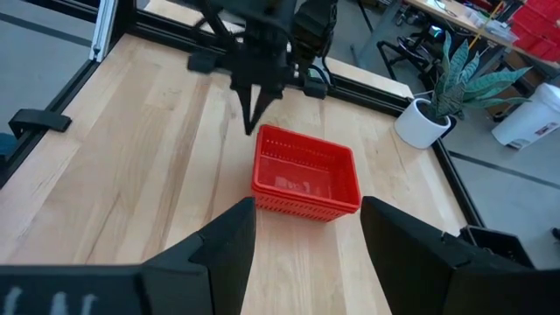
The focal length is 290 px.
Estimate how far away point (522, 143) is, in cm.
272.2
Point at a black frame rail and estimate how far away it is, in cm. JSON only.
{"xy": [141, 23], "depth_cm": 56.7}
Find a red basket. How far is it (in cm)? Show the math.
Location: (296, 167)
Edge pixels: (299, 215), (315, 138)
Span in the image = sqrt((315 - 299)^2 + (215 - 138)^2) = 79 px
True span ≈ 12.3 cm
Distance from the camera = focal length * true span / span in the image = 290 * 12.3 / 79 = 45.2 cm
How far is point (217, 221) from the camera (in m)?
0.08
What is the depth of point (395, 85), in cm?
81.2
